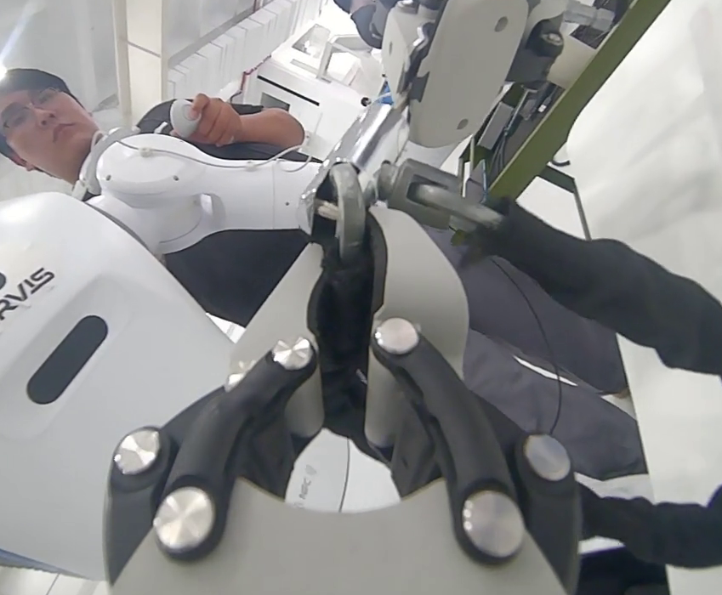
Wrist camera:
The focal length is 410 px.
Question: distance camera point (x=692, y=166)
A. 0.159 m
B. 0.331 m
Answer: B.

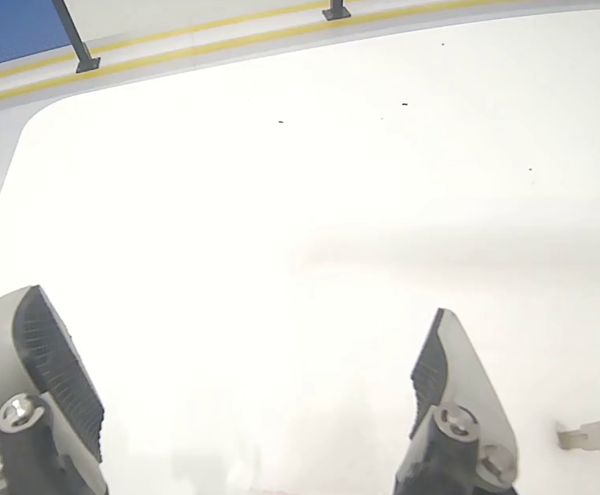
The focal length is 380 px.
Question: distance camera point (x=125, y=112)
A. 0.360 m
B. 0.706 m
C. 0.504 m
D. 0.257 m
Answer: A.

